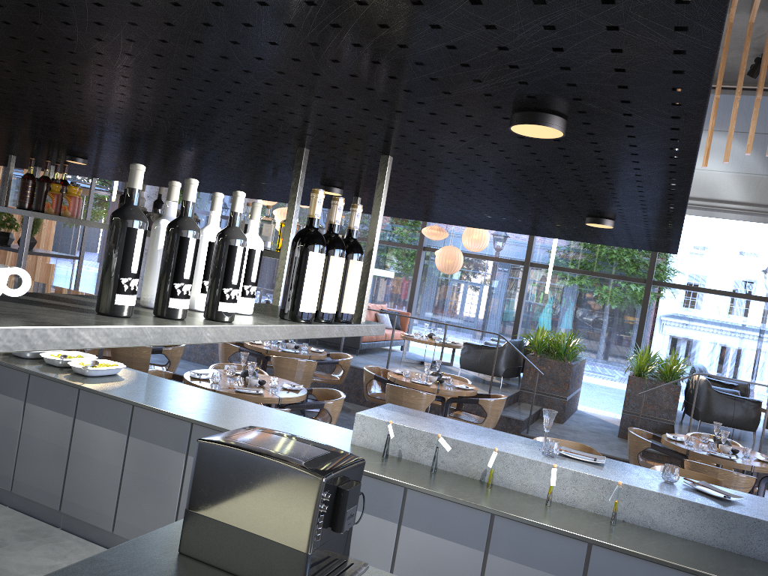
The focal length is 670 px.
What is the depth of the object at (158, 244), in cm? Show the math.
Edges: (174, 180), (142, 306)
Physical size: about 31.0 cm
Size in the image = sqrt((174 - 142)^2 + (306 - 180)^2) = 130 px
Distance = focal length * physical size / size in the image = 670 * 31.0 / 130 = 159.8 cm
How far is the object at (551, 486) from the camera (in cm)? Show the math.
Edges: (555, 464), (548, 506)
Physical size: about 21.3 cm
Size in the image = sqrt((555 - 548)^2 + (506 - 464)^2) = 43 px
Distance = focal length * physical size / size in the image = 670 * 21.3 / 43 = 331.9 cm
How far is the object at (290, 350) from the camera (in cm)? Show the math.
Edges: (278, 350), (300, 351)
Physical size: about 27.9 cm
Size in the image = sqrt((300 - 278)^2 + (351 - 350)^2) = 22 px
Distance = focal length * physical size / size in the image = 670 * 27.9 / 22 = 849.7 cm
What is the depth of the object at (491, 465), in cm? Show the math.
Edges: (494, 448), (487, 488)
Physical size: about 20.9 cm
Size in the image = sqrt((494 - 487)^2 + (488 - 448)^2) = 41 px
Distance = focal length * physical size / size in the image = 670 * 20.9 / 41 = 341.5 cm
